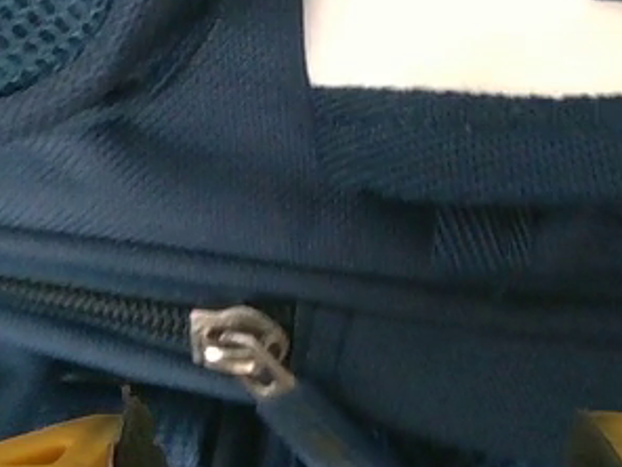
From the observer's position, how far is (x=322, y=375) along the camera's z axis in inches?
4.95

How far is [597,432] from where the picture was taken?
0.085 metres

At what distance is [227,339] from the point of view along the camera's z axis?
12.6 cm

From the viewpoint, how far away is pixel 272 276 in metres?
0.122

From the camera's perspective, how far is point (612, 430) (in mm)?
84

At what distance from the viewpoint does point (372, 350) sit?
0.402ft

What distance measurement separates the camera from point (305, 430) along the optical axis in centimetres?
12.5

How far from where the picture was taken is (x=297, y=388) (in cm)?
12.6
